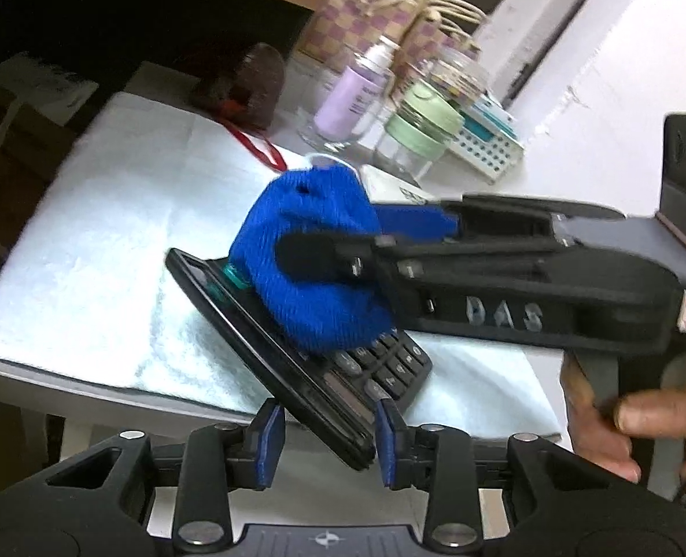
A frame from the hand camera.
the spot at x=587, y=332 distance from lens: 0.10 m
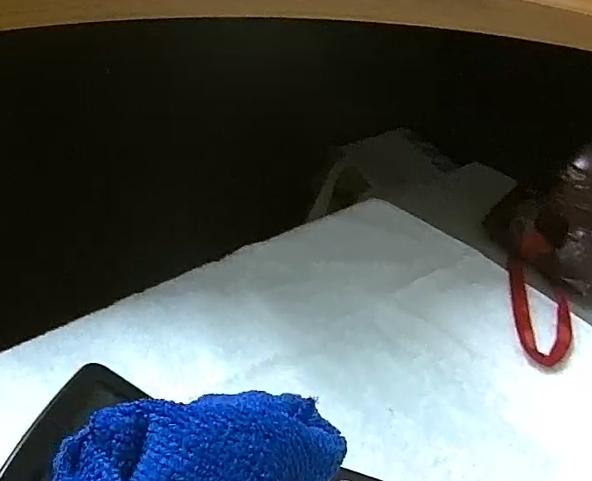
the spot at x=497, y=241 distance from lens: 0.42 m
